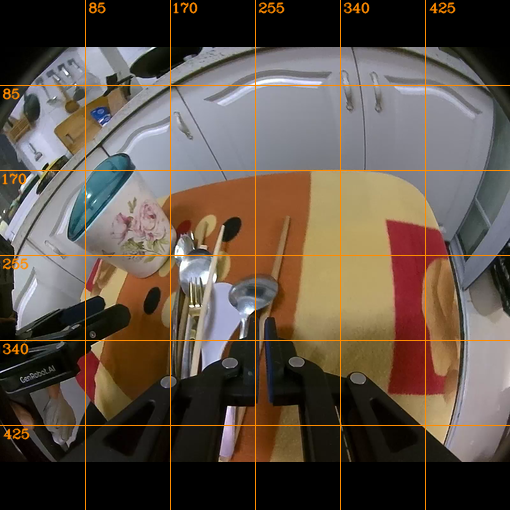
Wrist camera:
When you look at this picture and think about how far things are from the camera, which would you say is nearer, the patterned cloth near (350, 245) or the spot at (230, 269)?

patterned cloth near (350, 245)

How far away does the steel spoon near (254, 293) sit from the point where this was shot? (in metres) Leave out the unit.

0.155

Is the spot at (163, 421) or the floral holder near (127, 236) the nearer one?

spot at (163, 421)

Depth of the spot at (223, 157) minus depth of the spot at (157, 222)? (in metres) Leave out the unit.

0.318

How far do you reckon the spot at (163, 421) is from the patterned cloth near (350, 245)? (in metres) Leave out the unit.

0.184

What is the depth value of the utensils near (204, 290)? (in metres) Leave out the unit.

0.181

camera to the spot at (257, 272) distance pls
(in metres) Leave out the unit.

0.185

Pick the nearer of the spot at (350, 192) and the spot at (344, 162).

spot at (350, 192)

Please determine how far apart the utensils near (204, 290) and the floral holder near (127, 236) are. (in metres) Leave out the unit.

0.105

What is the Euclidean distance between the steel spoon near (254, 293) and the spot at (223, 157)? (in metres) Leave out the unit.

0.538

